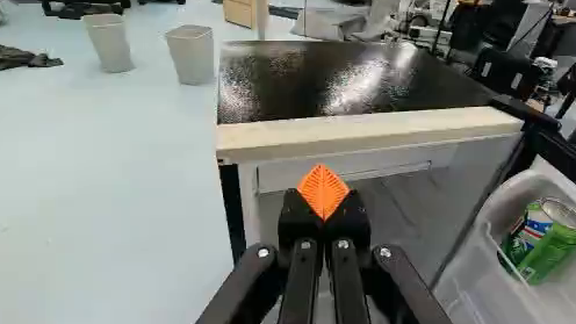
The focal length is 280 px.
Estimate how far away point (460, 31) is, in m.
2.584
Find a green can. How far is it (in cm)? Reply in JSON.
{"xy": [549, 234], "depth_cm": 33.5}
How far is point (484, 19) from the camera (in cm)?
245.4
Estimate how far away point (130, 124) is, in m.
1.525
